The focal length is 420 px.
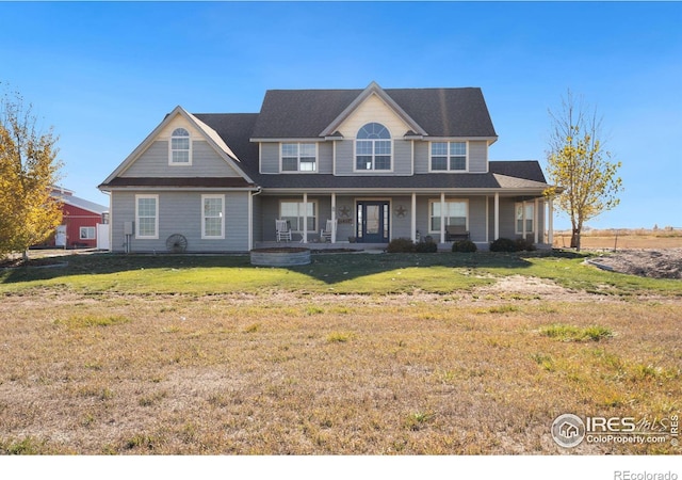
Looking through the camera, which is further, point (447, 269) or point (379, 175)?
point (379, 175)

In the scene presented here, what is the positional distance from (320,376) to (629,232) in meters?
65.3

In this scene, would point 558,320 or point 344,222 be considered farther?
point 344,222

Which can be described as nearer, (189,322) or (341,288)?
(189,322)

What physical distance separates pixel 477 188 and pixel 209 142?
13.9m

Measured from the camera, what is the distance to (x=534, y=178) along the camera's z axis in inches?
987

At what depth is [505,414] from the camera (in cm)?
365

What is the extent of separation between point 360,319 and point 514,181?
59.8ft

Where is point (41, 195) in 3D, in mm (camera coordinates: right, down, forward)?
(-14677, -2164, 20578)

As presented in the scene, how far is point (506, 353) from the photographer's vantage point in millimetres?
5402

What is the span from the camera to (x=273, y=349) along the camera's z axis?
5.68m

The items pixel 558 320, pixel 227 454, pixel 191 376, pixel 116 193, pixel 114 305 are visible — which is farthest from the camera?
pixel 116 193

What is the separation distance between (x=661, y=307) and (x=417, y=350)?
6707 millimetres

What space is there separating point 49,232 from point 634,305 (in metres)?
23.9

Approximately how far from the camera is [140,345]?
235 inches

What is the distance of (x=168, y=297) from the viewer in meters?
10.9

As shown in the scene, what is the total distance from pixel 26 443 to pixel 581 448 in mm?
4264

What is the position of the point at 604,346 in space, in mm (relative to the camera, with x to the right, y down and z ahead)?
(3593, 1445, 5730)

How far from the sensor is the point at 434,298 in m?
10.6

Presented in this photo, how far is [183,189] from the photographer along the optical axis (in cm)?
2066

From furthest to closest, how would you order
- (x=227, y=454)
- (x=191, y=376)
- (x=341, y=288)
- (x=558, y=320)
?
(x=341, y=288) > (x=558, y=320) > (x=191, y=376) > (x=227, y=454)

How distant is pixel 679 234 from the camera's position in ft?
160

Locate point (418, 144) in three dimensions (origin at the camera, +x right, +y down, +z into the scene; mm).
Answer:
(4368, -5393, 23781)
